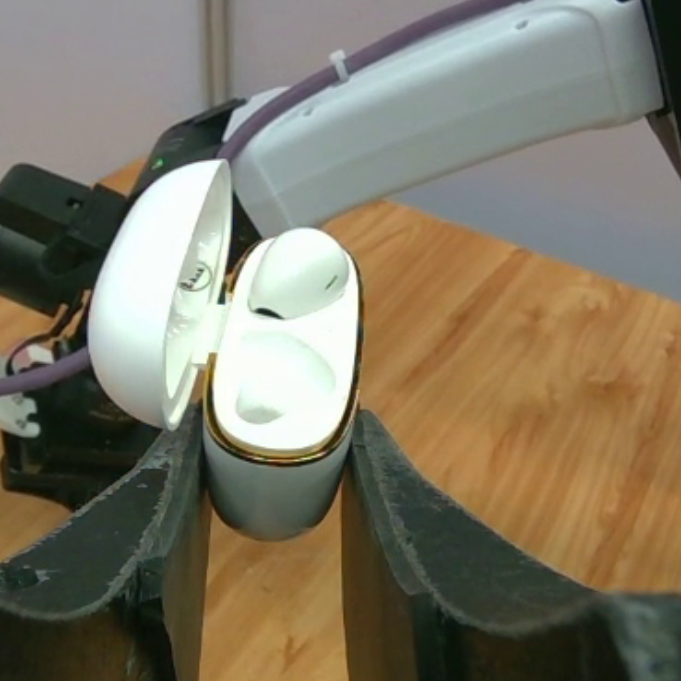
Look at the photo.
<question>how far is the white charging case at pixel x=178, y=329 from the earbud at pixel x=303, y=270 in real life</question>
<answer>about 2.7 centimetres</answer>
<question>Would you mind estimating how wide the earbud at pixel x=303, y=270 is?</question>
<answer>about 1.6 centimetres</answer>
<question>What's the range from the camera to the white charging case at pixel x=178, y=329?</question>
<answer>about 11.5 centimetres</answer>
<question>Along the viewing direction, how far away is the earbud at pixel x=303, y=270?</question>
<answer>about 13.2 centimetres</answer>
